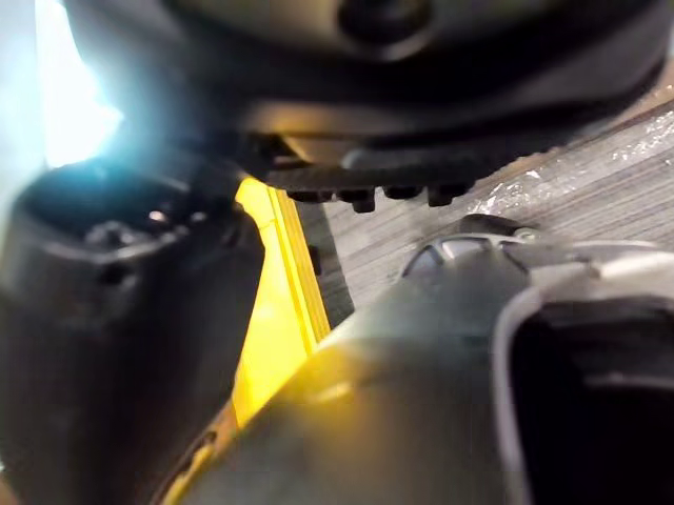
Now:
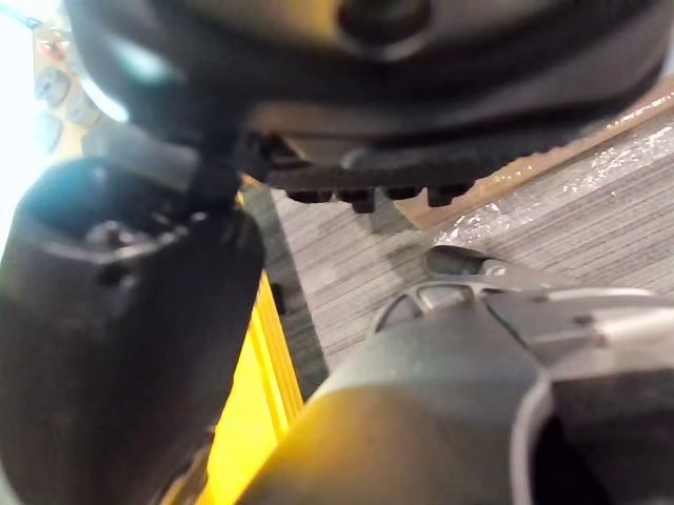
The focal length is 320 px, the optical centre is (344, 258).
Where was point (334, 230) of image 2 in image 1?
hidden
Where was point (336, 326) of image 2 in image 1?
[368, 288]
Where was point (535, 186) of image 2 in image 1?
[582, 153]
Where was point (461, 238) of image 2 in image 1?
[497, 206]
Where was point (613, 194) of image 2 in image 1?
[668, 162]
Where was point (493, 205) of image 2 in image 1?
[534, 173]
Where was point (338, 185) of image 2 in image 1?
on the gripper
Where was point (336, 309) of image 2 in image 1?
[368, 273]
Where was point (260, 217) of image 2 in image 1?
hidden
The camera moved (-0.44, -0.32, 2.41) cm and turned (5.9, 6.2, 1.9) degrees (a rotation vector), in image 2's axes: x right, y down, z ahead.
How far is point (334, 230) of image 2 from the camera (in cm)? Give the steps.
Match in image 1: hidden, so can't triangulate
Depth by eye ≈ 65.6 cm
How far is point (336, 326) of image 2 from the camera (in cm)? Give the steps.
Match in image 1: (368, 288)
Lens distortion: small
Without the rotation = (368, 288) rotated by (-5.9, -6.2, -1.9) degrees = (335, 321)
Disparity in y = 321 - 326 = -5 px, too small to triangulate
Depth by eye ≈ 63.9 cm
